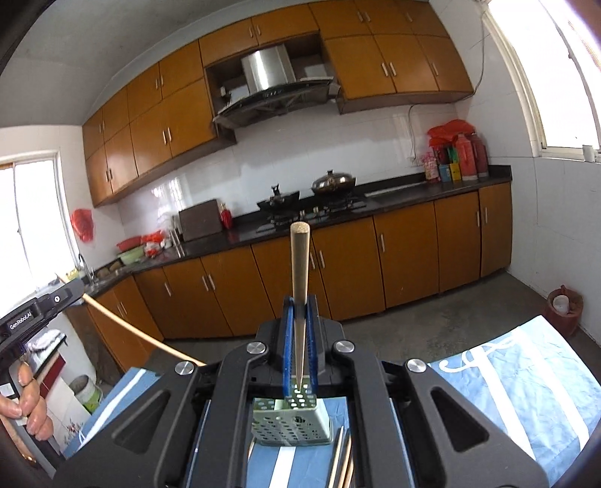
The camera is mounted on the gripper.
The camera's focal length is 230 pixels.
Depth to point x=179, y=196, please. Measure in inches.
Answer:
75.0 in
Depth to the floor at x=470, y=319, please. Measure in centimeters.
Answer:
109.3 cm
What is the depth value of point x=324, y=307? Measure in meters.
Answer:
1.469 m
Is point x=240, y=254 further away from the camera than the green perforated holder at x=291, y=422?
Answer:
yes
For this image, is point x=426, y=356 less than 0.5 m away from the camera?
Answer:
no
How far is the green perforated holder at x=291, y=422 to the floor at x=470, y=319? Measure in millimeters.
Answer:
1369 mm
